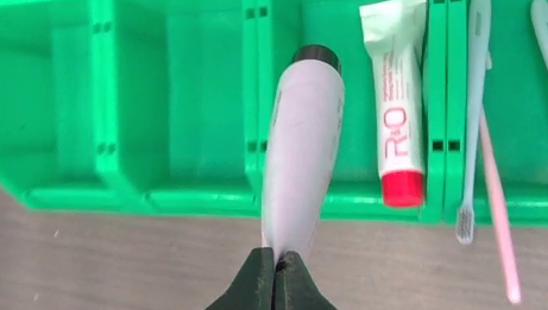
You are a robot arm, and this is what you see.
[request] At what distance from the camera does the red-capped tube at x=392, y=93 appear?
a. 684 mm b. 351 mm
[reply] b
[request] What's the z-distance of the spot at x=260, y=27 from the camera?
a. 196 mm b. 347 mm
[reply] b
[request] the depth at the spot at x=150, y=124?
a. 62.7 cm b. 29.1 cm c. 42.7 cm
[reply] c
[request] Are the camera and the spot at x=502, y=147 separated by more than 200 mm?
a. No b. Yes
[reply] b
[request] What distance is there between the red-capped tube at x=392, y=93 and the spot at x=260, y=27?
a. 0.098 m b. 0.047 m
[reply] a
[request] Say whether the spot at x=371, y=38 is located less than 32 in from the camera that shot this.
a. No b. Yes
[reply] b
